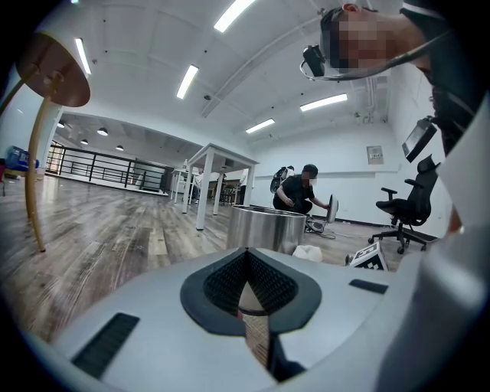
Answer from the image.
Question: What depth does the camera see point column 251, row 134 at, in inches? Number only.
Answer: 195.2

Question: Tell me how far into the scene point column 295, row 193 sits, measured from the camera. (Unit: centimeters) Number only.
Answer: 159.0

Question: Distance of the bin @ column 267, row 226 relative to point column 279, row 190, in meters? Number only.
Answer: 1.474

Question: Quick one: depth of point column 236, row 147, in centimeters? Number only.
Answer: 518.3

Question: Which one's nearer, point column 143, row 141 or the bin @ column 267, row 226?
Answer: bin @ column 267, row 226

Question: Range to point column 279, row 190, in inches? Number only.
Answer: 65.2

